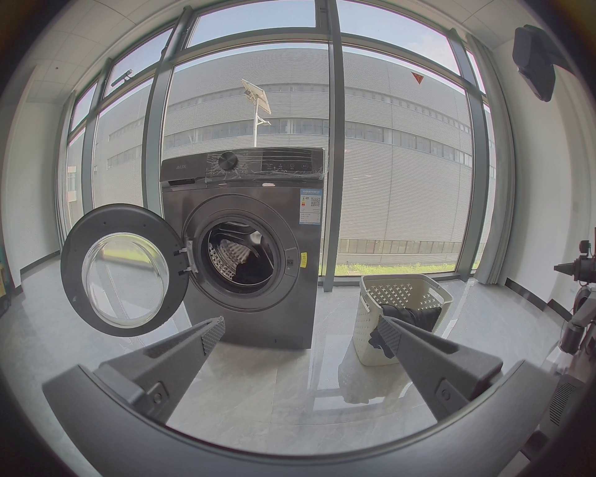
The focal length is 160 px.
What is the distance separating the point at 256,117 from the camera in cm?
93.7

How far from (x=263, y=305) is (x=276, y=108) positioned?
1226 millimetres

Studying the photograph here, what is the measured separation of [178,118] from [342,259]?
1800mm

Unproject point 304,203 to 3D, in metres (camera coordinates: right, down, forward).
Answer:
(0.020, -0.106, 0.488)

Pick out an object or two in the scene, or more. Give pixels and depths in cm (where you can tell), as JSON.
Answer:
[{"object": "grey washing machine", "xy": [260, 249]}, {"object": "black garment", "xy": [409, 317], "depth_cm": 43.7}, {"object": "drum", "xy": [238, 257]}, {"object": "cream laundry basket", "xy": [372, 297]}]

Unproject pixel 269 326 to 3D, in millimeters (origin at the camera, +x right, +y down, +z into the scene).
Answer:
(-120, 373, 624)

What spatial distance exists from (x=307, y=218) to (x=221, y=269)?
1.418 ft

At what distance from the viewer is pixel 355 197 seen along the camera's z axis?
3.644ft

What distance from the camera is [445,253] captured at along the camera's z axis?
1.238 m

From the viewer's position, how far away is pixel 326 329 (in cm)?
81.4

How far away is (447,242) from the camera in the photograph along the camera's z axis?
3.960 feet

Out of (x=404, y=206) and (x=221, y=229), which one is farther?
(x=404, y=206)

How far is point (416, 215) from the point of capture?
3.739ft

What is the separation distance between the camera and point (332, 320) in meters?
0.878

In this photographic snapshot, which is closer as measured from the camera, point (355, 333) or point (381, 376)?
point (381, 376)

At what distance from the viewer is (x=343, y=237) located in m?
1.196

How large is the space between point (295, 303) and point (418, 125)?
1.530 meters

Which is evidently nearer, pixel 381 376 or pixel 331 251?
pixel 381 376
